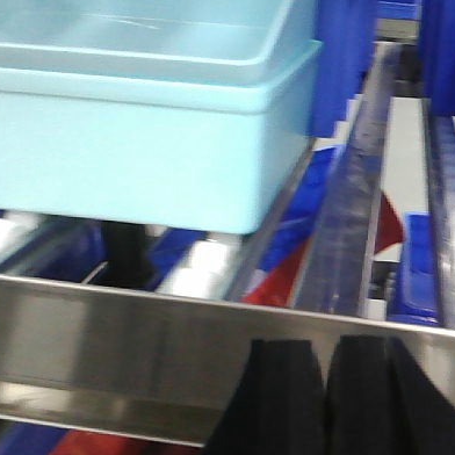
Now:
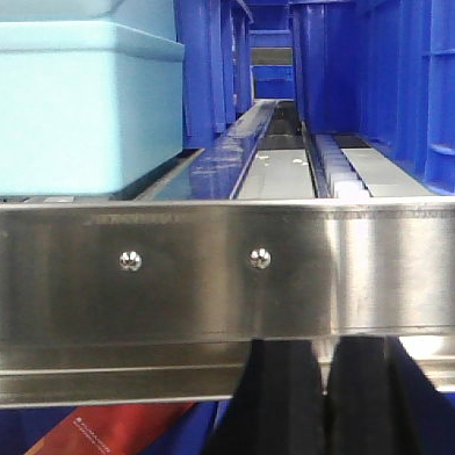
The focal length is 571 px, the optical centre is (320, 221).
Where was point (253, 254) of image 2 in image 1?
hidden
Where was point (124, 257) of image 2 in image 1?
hidden
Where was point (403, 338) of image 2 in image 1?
out of view
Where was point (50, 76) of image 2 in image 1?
[205, 131]
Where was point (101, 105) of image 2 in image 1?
[247, 159]
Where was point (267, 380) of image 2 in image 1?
on the gripper
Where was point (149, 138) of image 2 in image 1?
[282, 161]
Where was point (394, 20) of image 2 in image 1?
out of view
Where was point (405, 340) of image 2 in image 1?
out of view
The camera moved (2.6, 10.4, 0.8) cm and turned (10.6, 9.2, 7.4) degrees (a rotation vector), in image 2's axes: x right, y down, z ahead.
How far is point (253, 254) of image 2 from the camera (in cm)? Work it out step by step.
Same point in image 1: hidden, so can't triangulate
Estimated depth ≈ 25.7 cm
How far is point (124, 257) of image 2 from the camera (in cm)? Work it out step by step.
Same point in image 1: hidden, so can't triangulate
Estimated depth ≈ 25.3 cm
